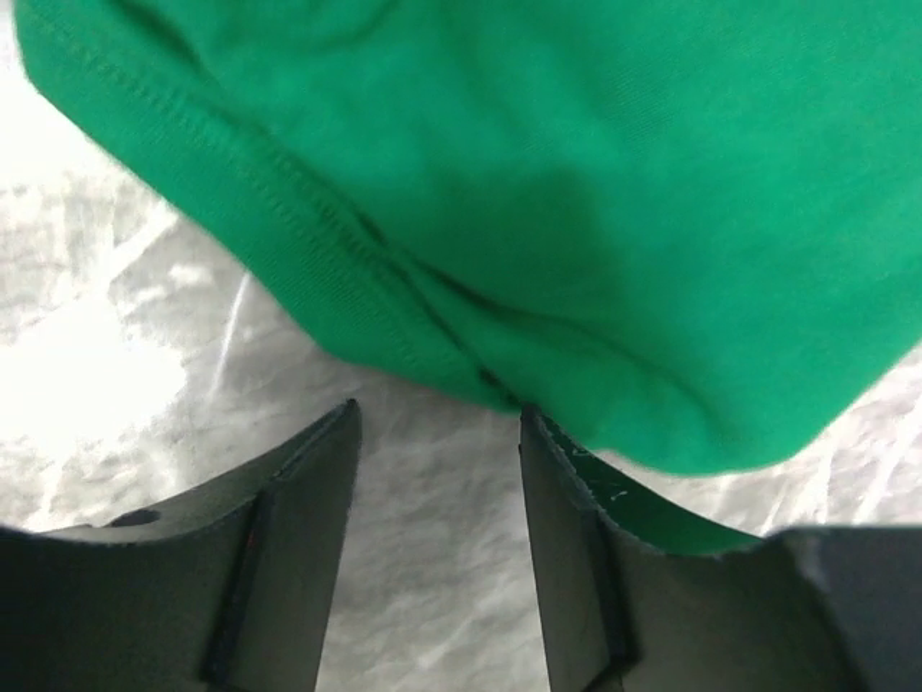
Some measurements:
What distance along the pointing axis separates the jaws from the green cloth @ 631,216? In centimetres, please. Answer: 1.5
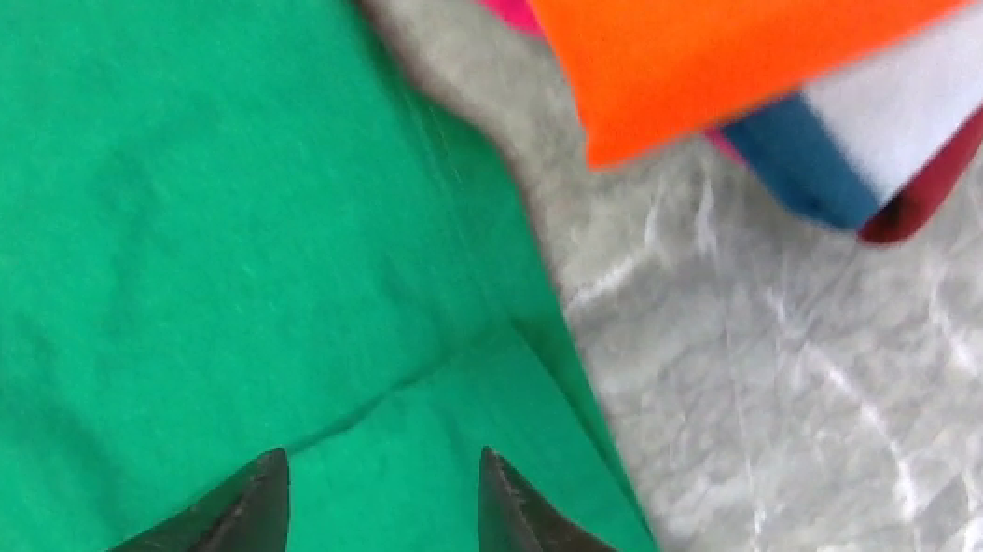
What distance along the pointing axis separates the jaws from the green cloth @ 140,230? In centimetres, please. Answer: 9.0
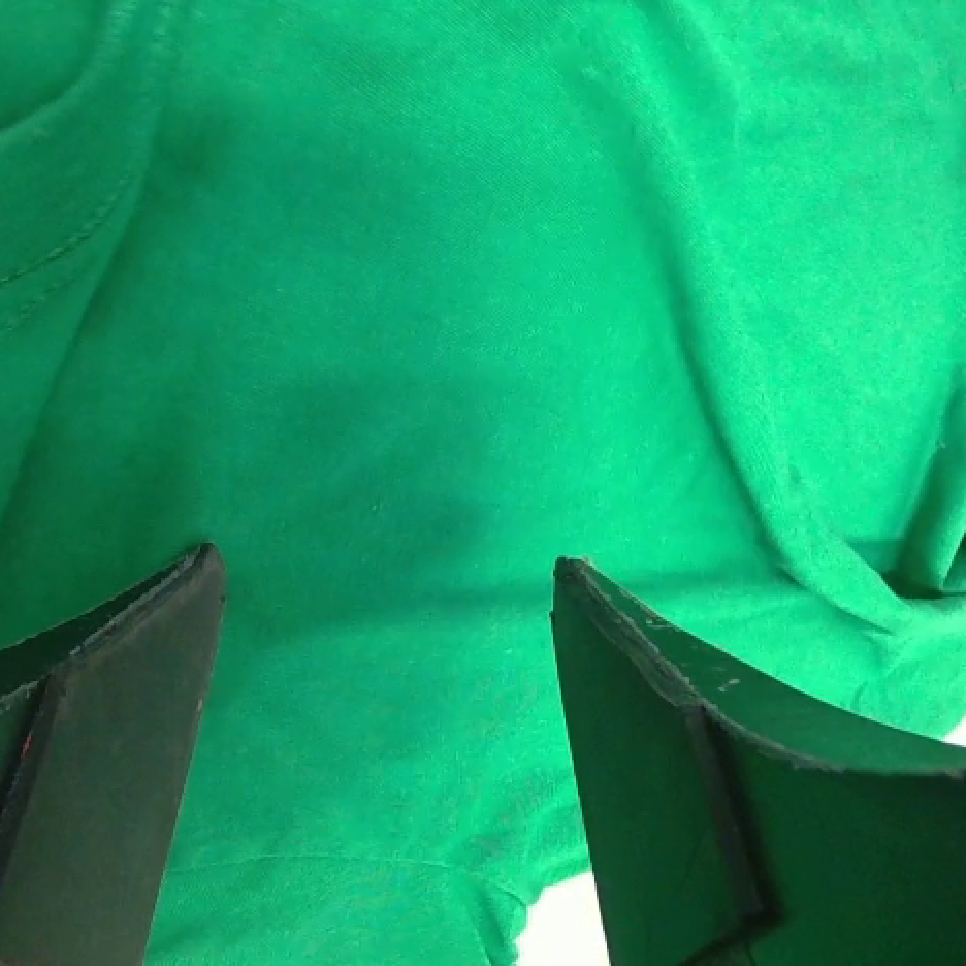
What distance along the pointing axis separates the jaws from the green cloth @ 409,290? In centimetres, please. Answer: 4.9
